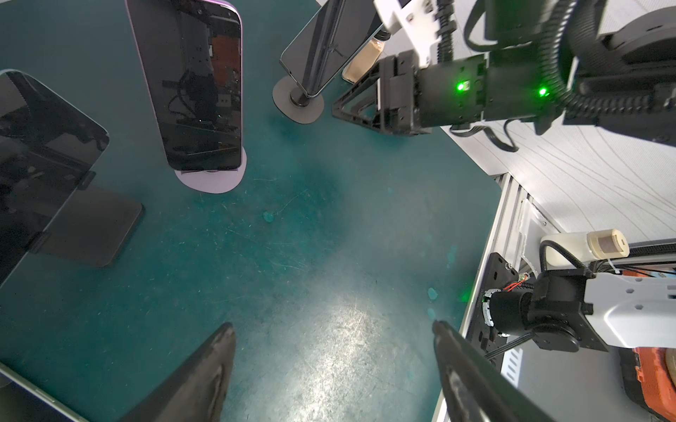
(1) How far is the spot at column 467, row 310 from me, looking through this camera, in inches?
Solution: It's 15.6 in away.
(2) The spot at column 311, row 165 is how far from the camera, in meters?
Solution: It's 0.366 m away.
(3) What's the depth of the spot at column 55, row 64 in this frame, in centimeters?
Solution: Close to 27.7 cm.
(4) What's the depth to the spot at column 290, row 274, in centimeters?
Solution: That's 30.7 cm.
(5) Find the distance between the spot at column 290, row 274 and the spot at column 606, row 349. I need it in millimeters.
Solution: I'd say 375 mm.
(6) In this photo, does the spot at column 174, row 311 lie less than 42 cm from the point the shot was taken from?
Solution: Yes.
